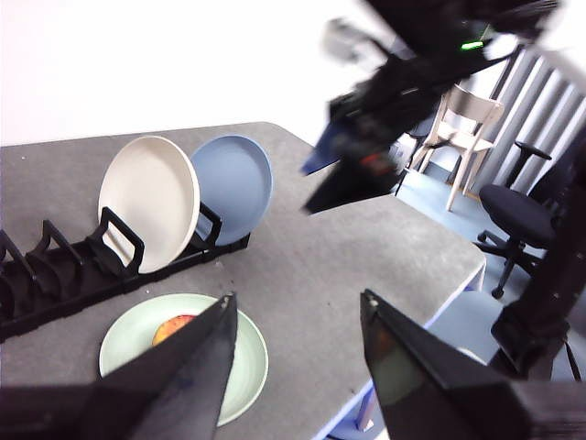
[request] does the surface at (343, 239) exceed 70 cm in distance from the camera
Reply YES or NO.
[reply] YES.
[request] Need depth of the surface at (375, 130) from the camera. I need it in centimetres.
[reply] 36 cm.
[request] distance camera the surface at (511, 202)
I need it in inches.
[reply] Roughly 93 in.
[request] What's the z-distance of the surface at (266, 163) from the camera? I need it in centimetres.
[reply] It's roughly 69 cm from the lens.
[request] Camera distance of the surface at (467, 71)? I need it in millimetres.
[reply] Maybe 334 mm.
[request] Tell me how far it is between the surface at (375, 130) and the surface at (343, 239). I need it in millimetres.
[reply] Estimated: 532 mm.
